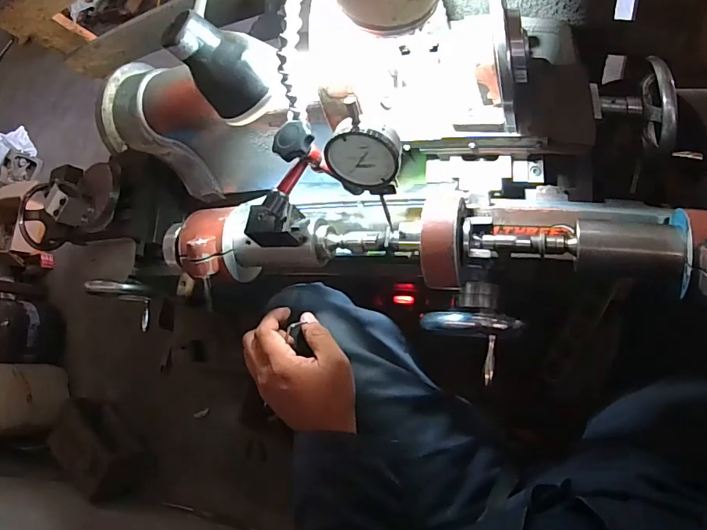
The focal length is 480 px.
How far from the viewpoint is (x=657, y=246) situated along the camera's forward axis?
344 millimetres

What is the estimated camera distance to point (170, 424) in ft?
4.338

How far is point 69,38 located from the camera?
78.3 centimetres

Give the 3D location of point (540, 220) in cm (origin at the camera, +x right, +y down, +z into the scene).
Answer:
(17.7, -4.6, 43.2)

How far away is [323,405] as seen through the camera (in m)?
0.445

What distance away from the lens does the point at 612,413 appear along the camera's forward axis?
516mm

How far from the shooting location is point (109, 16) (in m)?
1.860

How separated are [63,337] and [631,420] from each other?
1801 mm

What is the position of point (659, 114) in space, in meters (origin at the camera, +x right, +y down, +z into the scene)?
(0.347, -0.186, 0.451)

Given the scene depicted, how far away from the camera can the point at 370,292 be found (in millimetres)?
777

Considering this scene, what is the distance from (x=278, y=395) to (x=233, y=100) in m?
0.283

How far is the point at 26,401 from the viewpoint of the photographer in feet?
4.432

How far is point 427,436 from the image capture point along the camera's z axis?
47.4 centimetres

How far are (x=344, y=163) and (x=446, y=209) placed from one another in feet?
0.319

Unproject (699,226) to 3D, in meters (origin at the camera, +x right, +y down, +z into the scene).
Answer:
(0.281, -0.042, 0.317)
